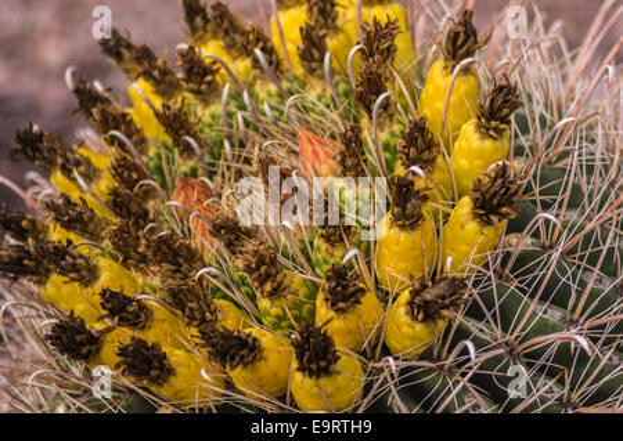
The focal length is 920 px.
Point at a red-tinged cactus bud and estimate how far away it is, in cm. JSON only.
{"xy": [195, 205], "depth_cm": 45.1}
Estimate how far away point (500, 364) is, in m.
0.390
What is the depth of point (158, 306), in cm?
42.5
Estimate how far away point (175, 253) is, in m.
0.416
